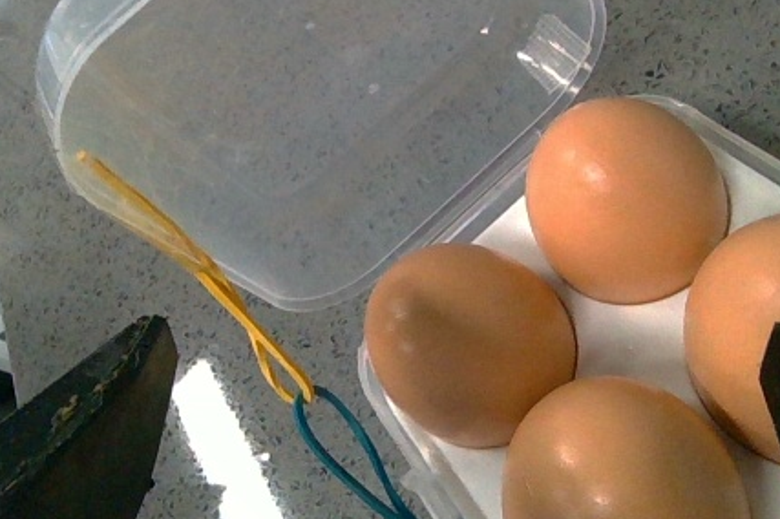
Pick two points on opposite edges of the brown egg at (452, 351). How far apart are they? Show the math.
True size ≈ 4.2 cm
Opposite edges: (397, 405), (533, 272)
Size in the image = √((533 - 397)² + (405 - 272)²) = 190 px
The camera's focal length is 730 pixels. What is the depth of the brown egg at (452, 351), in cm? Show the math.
Distance = focal length × true size / size in the image = 730 × 4.2 / 190 = 16.1 cm
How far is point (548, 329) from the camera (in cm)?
15.7
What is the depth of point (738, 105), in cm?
22.8
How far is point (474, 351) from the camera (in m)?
0.15
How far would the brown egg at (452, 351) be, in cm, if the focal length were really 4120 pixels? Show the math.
Distance = focal length × true size / size in the image = 4120 × 4.2 / 190 = 91.1 cm
